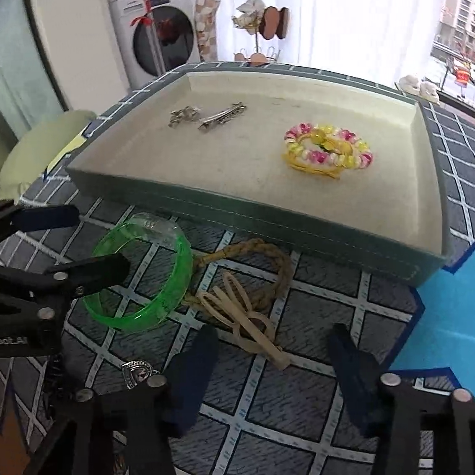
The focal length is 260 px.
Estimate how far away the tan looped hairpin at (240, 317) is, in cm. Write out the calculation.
Actual span ≈ 5.3 cm
Edge pixels: (215, 286), (283, 368)
Span in the image = √((283 − 215)² + (368 − 286)²) = 107 px
Depth = focal length × actual span / span in the image = 260 × 5.3 / 107 = 12.9 cm
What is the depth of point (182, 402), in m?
0.067
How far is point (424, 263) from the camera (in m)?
0.116
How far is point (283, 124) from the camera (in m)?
0.215
